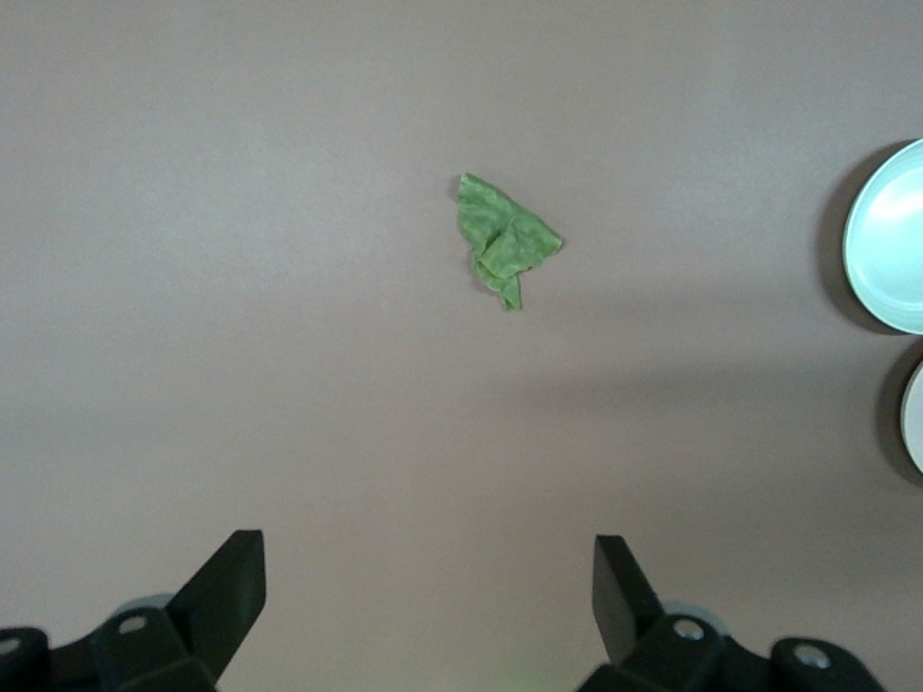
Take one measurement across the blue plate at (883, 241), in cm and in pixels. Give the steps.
Real size ~ 15.3 cm
Edge pixels: (883, 165), (883, 320)
Size in pixels = 320 - 165 = 155 px
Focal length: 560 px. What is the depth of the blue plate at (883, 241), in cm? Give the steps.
Distance from the camera = focal length * real size / size in pixels = 560 * 15.3 / 155 = 55.3 cm
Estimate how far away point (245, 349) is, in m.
0.59
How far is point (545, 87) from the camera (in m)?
0.55
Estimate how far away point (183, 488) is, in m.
0.62
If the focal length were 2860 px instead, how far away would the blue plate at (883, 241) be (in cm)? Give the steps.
Distance from the camera = focal length * real size / size in pixels = 2860 * 15.3 / 155 = 282.3 cm
